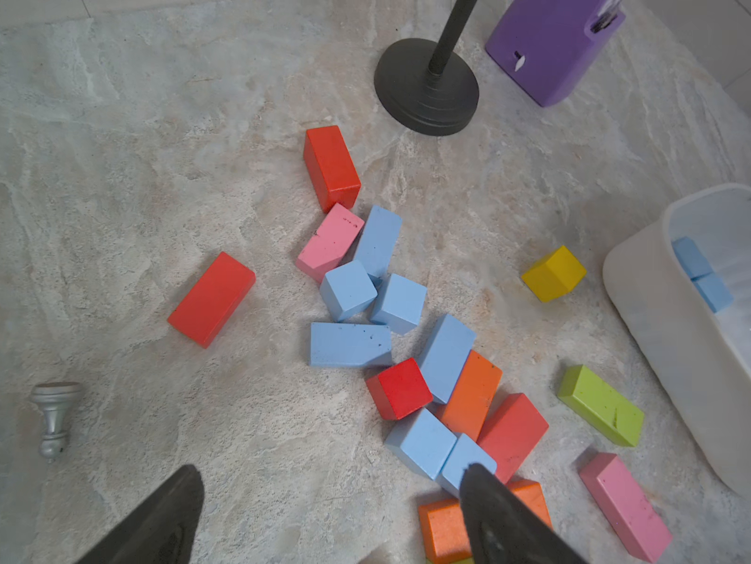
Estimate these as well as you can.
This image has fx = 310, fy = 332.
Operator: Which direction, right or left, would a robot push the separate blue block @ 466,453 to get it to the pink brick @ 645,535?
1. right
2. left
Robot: 1. right
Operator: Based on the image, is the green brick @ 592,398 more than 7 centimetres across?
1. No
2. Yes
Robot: 1. No
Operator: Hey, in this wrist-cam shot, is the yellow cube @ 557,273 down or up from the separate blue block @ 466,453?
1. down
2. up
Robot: 2. up
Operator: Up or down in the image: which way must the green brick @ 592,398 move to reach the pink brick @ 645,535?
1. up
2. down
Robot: 2. down
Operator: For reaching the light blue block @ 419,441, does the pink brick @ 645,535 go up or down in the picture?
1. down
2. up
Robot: 2. up
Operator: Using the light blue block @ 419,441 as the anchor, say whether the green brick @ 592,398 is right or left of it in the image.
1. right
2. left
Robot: 1. right
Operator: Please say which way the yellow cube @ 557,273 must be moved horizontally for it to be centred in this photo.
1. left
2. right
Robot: 1. left
